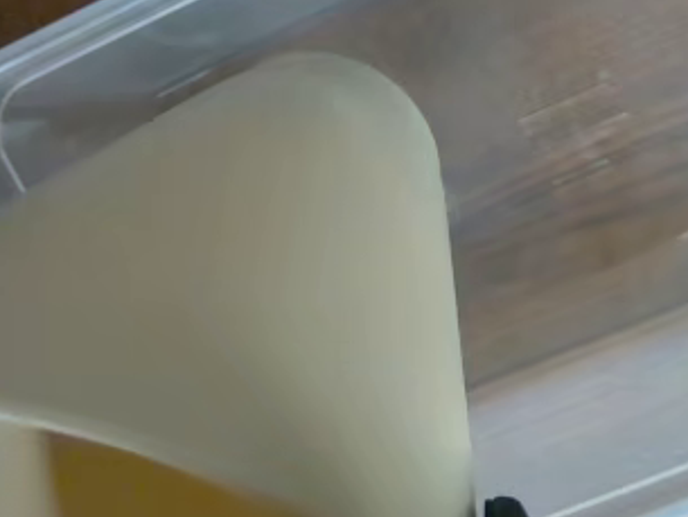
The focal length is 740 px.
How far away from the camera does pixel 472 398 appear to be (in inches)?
11.84

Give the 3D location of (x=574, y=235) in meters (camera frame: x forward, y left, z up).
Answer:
(0.277, -0.090, 0.009)

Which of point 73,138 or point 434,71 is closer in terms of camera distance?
point 73,138

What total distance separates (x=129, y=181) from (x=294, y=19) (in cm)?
18.5

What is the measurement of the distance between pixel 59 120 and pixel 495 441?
0.657ft

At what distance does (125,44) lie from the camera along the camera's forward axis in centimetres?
19.9

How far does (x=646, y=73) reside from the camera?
25.8 cm

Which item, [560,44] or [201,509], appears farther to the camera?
[560,44]

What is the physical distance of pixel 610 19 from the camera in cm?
25.5

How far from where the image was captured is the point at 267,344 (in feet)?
0.26

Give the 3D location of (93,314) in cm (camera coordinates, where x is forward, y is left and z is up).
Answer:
(7.5, 2.3, -0.5)

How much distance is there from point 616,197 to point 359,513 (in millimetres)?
232

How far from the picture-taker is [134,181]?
103 mm

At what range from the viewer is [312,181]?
0.12 metres

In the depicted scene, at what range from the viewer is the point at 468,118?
0.27m

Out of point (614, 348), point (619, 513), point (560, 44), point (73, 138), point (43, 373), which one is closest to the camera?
point (43, 373)

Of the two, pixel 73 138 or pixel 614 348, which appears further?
pixel 614 348

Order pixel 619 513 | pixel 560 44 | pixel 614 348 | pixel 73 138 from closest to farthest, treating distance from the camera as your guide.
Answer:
pixel 619 513, pixel 73 138, pixel 560 44, pixel 614 348

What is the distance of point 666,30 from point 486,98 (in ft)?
0.23

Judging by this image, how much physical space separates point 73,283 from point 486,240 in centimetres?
22.0

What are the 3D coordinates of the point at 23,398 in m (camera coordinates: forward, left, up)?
(0.064, 0.025, -0.011)

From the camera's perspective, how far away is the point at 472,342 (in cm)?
29.4
